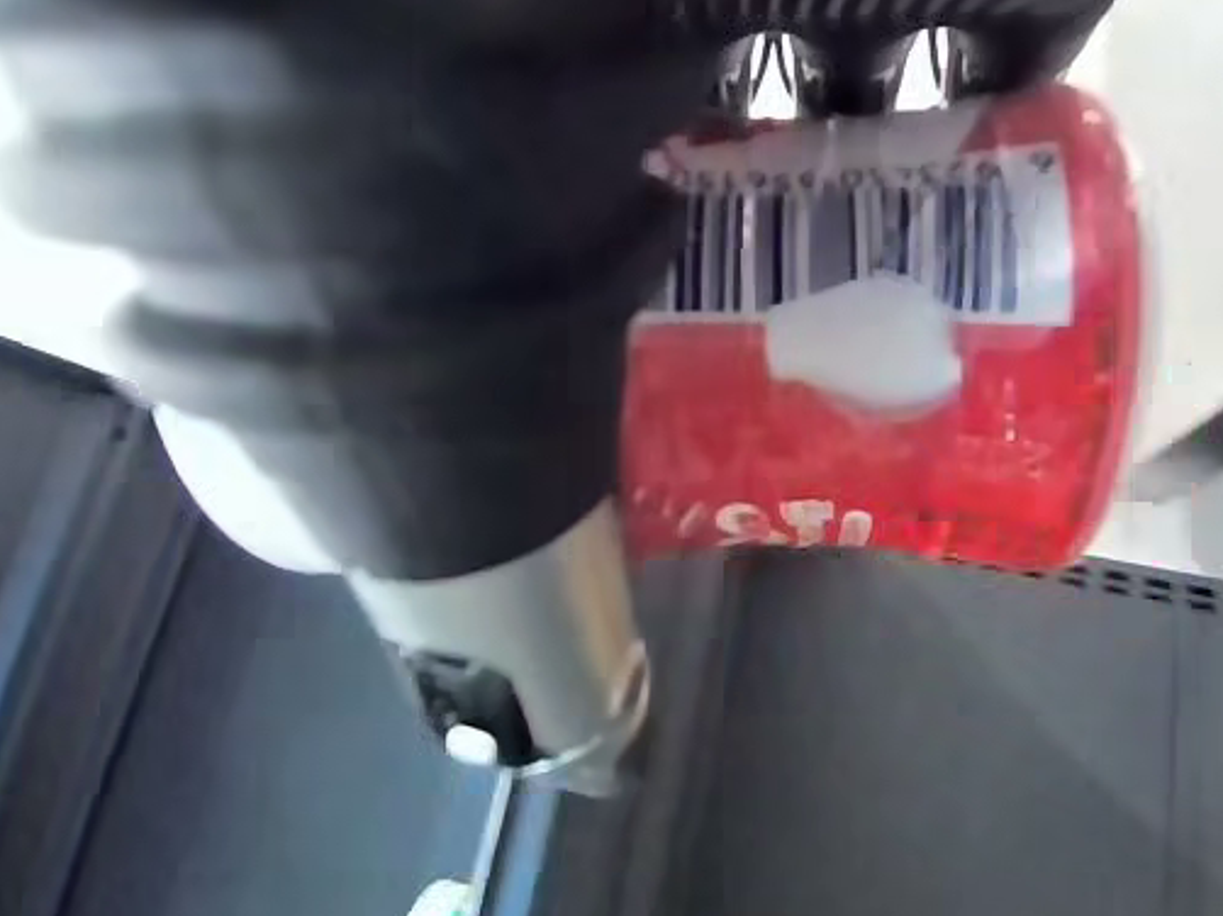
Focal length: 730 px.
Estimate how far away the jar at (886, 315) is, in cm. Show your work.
True size ≈ 5.2 cm
Endpoints: (879, 547), (893, 116)
Size in the image = √((893 - 879)² + (547 - 116)²) = 431 px
Depth = focal length × true size / size in the image = 730 × 5.2 / 431 = 8.8 cm
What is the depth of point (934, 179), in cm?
8.4
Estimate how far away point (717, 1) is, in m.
0.058
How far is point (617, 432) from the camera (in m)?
0.073
